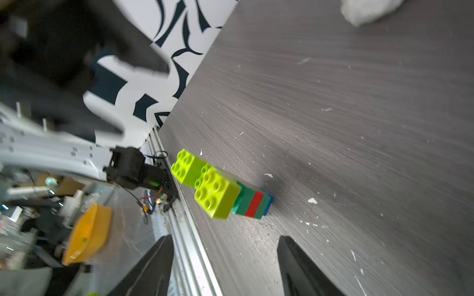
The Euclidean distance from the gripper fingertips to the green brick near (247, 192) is 9 centimeters.
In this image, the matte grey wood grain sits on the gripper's right.
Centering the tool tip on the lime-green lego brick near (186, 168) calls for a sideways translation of 5 centimeters to the left.
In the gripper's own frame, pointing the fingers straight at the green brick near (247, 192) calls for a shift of 2 centimeters to the right and 4 centimeters down.
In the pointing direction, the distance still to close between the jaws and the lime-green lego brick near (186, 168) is 10 centimeters.
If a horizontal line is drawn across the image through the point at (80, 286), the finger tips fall above it.
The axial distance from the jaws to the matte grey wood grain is 11 centimeters.
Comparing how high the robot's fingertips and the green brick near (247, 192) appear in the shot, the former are lower.
